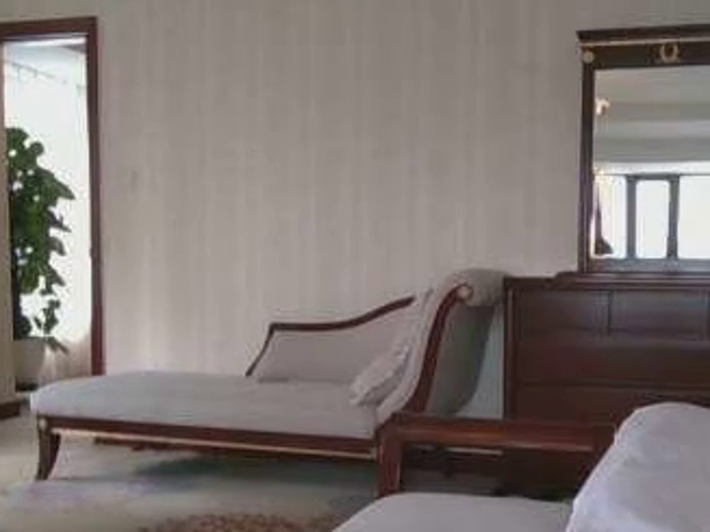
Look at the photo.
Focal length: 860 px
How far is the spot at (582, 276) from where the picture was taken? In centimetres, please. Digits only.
315.9
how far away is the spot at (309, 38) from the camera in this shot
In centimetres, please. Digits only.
405.1
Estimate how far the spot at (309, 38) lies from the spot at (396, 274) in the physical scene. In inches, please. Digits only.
45.0
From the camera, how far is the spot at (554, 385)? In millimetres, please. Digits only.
3152
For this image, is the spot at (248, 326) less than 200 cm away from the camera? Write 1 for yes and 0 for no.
0
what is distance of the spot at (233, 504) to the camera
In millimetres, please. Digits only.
3206
